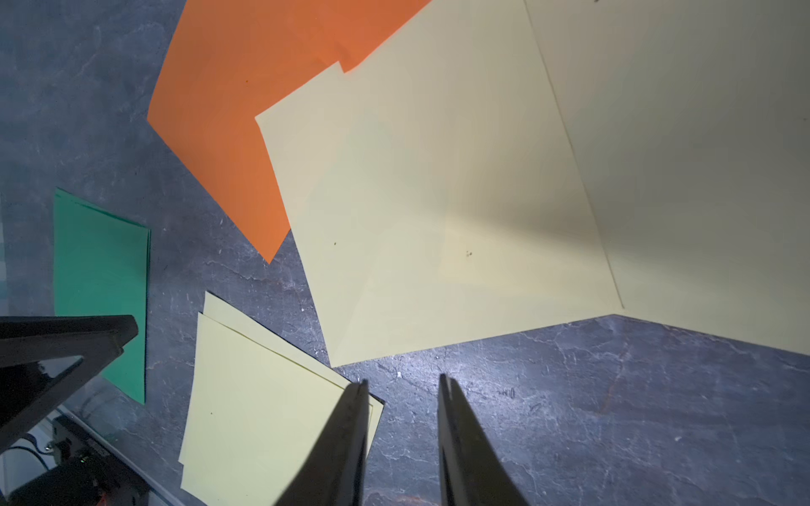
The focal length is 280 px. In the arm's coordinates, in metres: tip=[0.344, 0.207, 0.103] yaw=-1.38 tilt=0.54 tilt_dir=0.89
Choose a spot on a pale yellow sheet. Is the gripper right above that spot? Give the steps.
Pale yellow sheet: at (386, 162)
Where the gripper would land: (451, 322)
Gap right in the image ≈ -0.045 m
Gap up in the image ≈ 0.096 m
Image right, in the arm's axes = (cos(yaw), sin(yaw)) = (cos(-1.38), sin(-1.38)) = (0.190, -0.982)
Image up, in the arm's axes = (-sin(yaw), cos(yaw)) = (0.982, 0.190)
Move = gap right × image right + gap up × image up = -0.045 × (0.190, -0.982) + 0.096 × (0.982, 0.190) = (0.086, 0.062) m
Goal = tip + move = (0.344, 0.207) + (0.086, 0.062) = (0.430, 0.269) m
Distance to move = √(0.086² + 0.062²) = 0.106 m
Lined up (within 0.02 m)? 0.106 ≥ 0.02, so no
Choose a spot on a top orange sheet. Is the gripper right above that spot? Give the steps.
Top orange sheet: at (249, 49)
Where the gripper would land: (451, 322)
Gap right in the image ≈ -0.160 m
Gap up in the image ≈ 0.184 m
Image right, in the arm's axes = (cos(yaw), sin(yaw)) = (cos(-1.38), sin(-1.38)) = (0.190, -0.982)
Image up, in the arm's axes = (-sin(yaw), cos(yaw)) = (0.982, 0.190)
Move = gap right × image right + gap up × image up = -0.160 × (0.190, -0.982) + 0.184 × (0.982, 0.190) = (0.150, 0.192) m
Goal = tip + move = (0.344, 0.207) + (0.150, 0.192) = (0.494, 0.399) m
Distance to move = √(0.150² + 0.192²) = 0.244 m
Lined up (within 0.02 m)? 0.244 ≥ 0.02, so no
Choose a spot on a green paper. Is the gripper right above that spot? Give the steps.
Green paper: at (99, 243)
Where the gripper would land: (451, 322)
Gap right in the image ≈ -0.401 m
Gap up in the image ≈ 0.036 m
Image right, in the arm's axes = (cos(yaw), sin(yaw)) = (cos(-1.38), sin(-1.38)) = (0.190, -0.982)
Image up, in the arm's axes = (-sin(yaw), cos(yaw)) = (0.982, 0.190)
Move = gap right × image right + gap up × image up = -0.401 × (0.190, -0.982) + 0.036 × (0.982, 0.190) = (-0.041, 0.401) m
Goal = tip + move = (0.344, 0.207) + (-0.041, 0.401) = (0.303, 0.608) m
Distance to move = √((-0.041)² + 0.401²) = 0.403 m
Lined up (within 0.02 m)? 0.403 ≥ 0.02, so no
